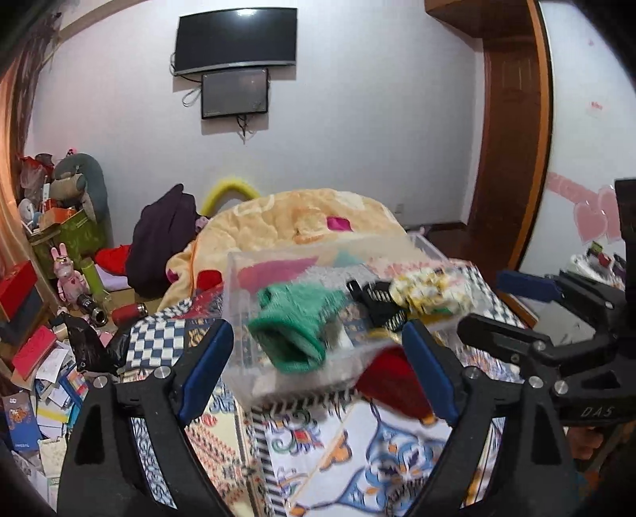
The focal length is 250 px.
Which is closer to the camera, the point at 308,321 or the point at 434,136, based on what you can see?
the point at 308,321

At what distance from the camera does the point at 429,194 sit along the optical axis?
193.6cm

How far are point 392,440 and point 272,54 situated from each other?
162.6 cm

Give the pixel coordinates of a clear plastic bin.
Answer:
(239,319)

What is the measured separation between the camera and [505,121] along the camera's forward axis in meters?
1.375

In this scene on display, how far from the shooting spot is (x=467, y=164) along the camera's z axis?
1.894m

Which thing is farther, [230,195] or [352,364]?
[230,195]

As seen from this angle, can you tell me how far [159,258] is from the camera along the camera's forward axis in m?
0.652

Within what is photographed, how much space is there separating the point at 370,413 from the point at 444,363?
0.505 ft

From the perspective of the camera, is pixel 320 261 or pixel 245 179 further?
pixel 245 179

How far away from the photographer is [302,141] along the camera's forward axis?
1434 mm

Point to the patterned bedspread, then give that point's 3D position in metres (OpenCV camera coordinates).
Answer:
(358, 457), at (0.034, 0.167, 0.151)

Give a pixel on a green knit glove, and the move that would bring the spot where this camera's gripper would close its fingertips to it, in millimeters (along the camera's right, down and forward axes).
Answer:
(294,322), offset (-14, 5, 14)

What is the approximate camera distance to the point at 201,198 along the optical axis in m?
1.415

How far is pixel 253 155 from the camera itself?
138.9cm

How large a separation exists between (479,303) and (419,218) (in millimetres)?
2010

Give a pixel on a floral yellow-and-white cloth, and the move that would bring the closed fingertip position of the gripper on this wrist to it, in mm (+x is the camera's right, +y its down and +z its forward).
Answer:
[429,291], offset (101, -4, 75)

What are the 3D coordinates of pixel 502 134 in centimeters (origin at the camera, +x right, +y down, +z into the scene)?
(158.2, -105.6, 145.4)

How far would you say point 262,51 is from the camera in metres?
1.005

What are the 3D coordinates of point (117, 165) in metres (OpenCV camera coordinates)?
(-1.287, -0.588, 1.084)

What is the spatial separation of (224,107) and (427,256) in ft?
4.447
